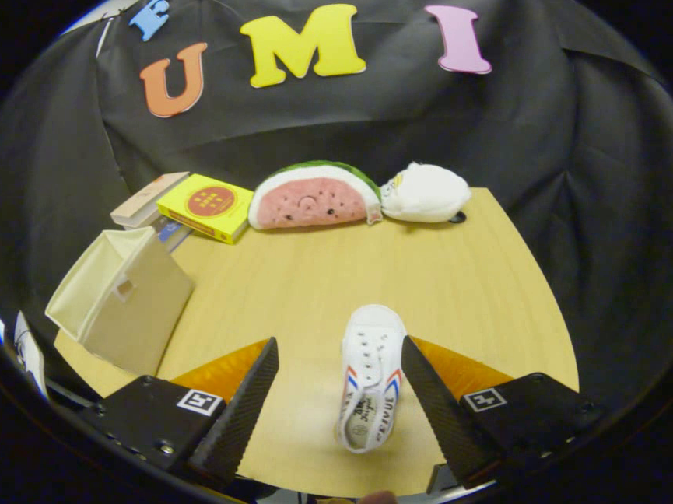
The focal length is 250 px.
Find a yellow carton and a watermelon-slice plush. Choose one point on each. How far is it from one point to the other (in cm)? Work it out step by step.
Yellow carton: pixel (205, 202), depth ≈ 55.5 cm
Watermelon-slice plush: pixel (319, 193), depth ≈ 50.0 cm
Offset across the image ≈ 30.0 cm
Depth offset = 55.5 − 50.0 = 5.5 cm
Total distance = √(offset across the image² + depth offset²) = √(30.0² + 5.5²) = 30.5 cm
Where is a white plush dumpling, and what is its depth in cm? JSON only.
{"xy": [422, 197], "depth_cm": 46.5}
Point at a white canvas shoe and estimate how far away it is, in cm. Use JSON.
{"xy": [374, 329], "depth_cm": 27.3}
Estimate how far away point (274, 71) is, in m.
0.578
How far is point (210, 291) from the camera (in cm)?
40.7
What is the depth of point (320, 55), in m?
0.541
